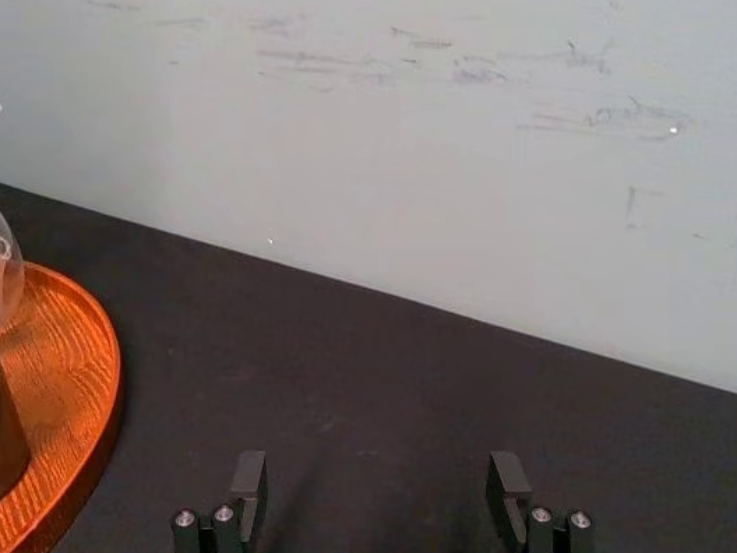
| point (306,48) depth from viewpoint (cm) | 38.0 |
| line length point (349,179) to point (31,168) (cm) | 33.9 |
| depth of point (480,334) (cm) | 38.6 |
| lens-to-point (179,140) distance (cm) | 45.0 |
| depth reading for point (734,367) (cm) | 36.3 |
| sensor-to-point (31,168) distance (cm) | 53.1 |
